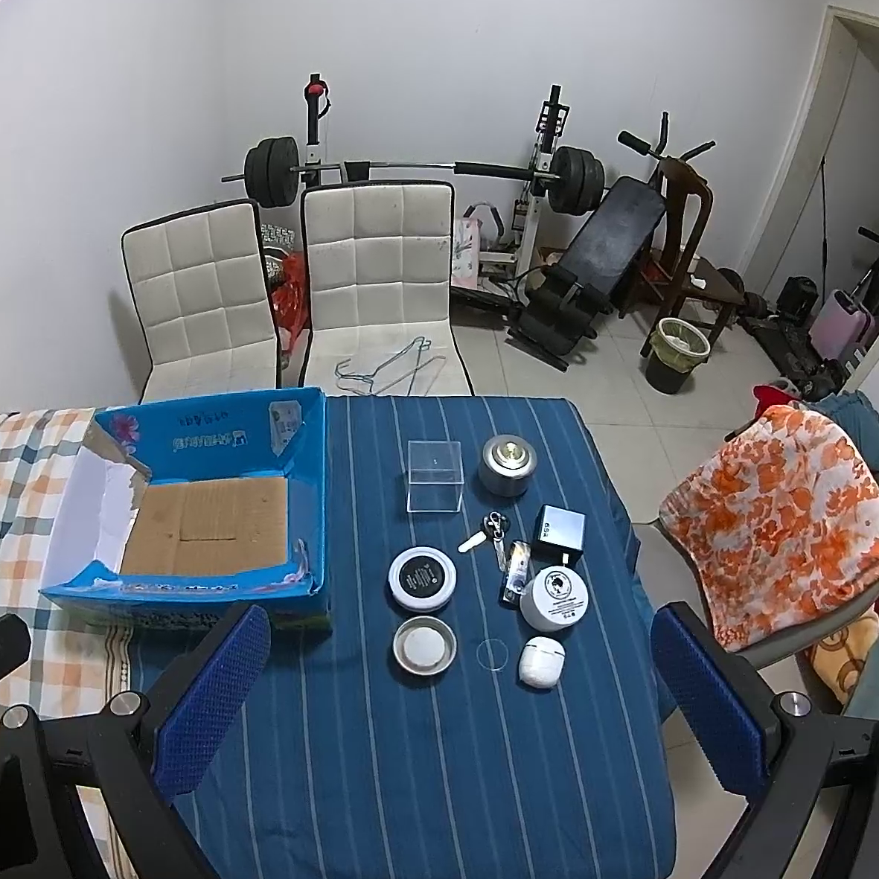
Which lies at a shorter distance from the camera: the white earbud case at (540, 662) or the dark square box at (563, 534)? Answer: The nearer one is the white earbud case.
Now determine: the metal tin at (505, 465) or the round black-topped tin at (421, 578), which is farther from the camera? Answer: The metal tin.
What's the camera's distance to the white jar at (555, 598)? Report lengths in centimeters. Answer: Somewhere near 46.9 cm.
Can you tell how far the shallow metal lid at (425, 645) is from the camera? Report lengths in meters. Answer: Its depth is about 0.446 m.
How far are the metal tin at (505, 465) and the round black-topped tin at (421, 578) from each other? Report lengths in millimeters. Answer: Somewhere around 174 mm.
